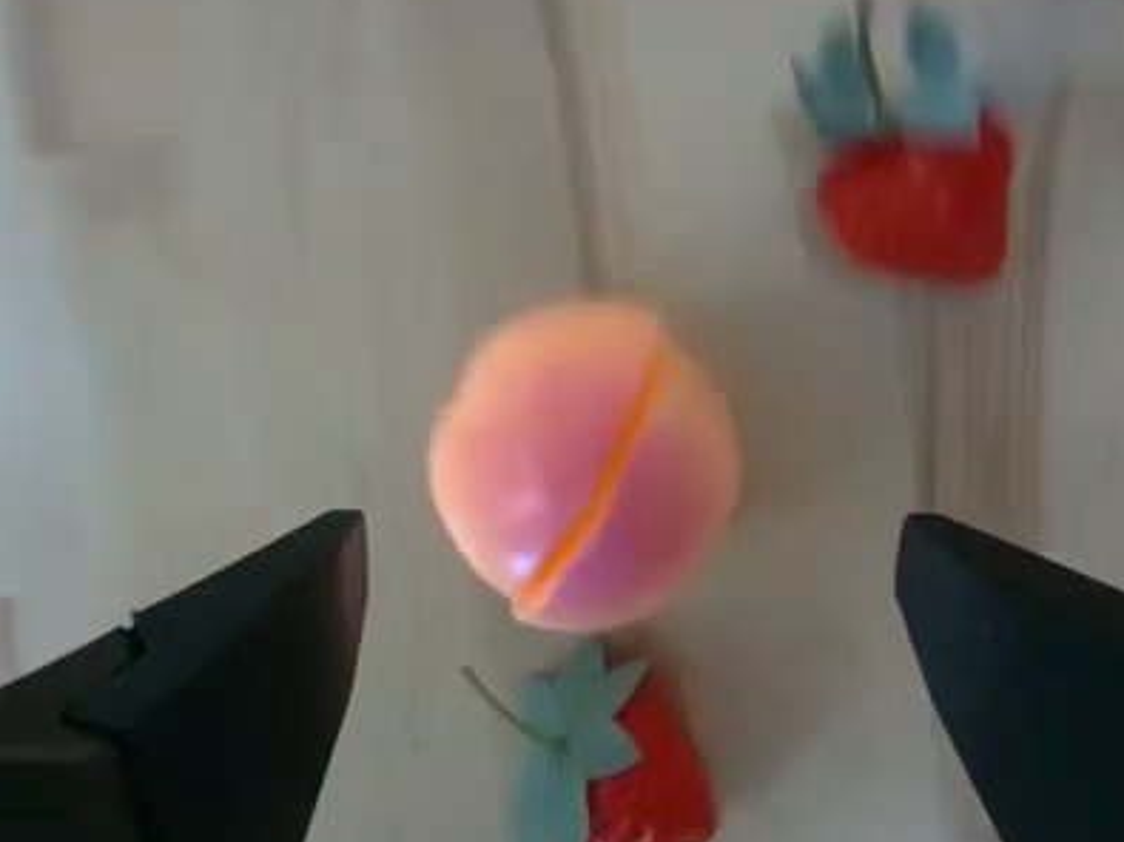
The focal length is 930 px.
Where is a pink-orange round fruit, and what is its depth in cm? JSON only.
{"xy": [584, 448], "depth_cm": 14.1}
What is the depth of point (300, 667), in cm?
8.5
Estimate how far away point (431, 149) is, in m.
0.188
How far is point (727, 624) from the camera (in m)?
0.181
